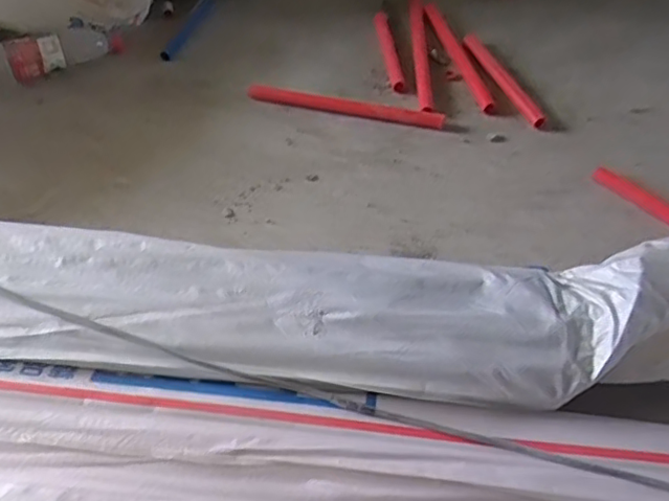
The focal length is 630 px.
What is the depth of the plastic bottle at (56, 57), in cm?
106.4
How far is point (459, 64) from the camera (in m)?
1.000
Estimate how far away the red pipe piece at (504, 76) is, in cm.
96.2
